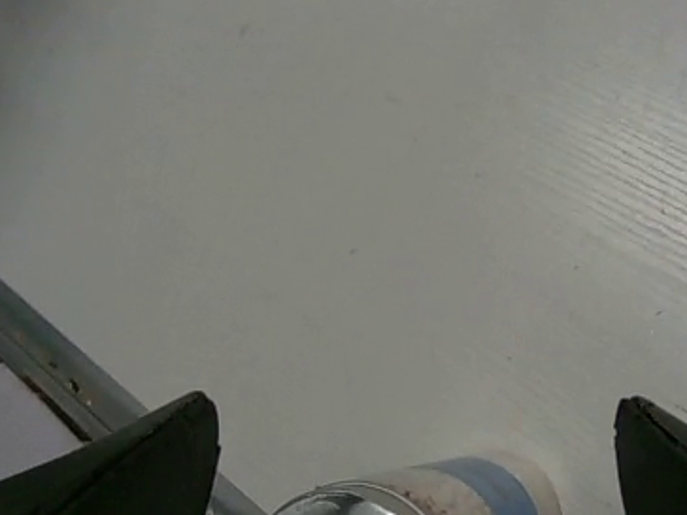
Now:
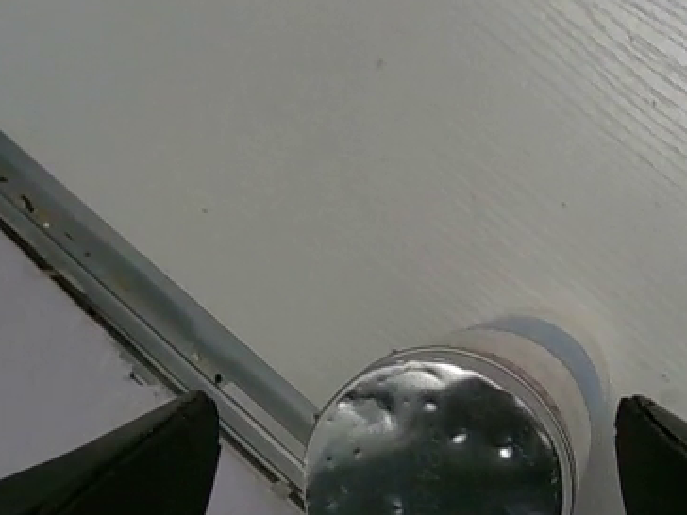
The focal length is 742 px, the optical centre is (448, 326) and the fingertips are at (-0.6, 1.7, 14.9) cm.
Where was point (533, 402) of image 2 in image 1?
out of view
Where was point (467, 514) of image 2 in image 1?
out of view
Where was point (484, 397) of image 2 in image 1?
out of view
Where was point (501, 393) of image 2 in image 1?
out of view
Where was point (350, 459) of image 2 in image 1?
out of view
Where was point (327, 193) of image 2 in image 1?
[315, 361]
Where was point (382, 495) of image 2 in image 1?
out of view
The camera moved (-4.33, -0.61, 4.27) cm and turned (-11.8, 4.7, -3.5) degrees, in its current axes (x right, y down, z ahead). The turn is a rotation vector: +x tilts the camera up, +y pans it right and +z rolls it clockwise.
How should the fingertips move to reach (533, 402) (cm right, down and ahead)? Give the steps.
Match in image 1: out of view, so can't triangulate
Depth ≈ 15.2 cm
Right of the camera = (x − centre x) × depth / focal length = (533 − 448) × 15.2 / 742 = 1.7 cm
Down from the camera = (y − centre y) × depth / focal length = (402 − 326) × 15.2 / 742 = 1.6 cm
From the fingertips = (right, down, depth) − fingertips = (1.7, 1.6, 15.2) − (-0.6, 1.7, 14.9) = (2.3, -0.1, 0.3) cm
Between the fingers? maybe
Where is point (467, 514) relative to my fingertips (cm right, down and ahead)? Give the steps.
Match in image 1: out of view, so can't triangulate
Depth ≈ 14.9 cm
Right of the camera = (x − centre x) × depth / focal length = (467 − 448) × 14.9 / 742 = 0.4 cm
Down from the camera = (y − centre y) × depth / focal length = (514 − 326) × 14.9 / 742 = 3.8 cm
From the fingertips = (right, down, depth) − fingertips = (0.4, 3.8, 14.9) − (-0.6, 1.7, 14.9) = (1.0, 2.1, 0.0) cm
Between the fingers? maybe
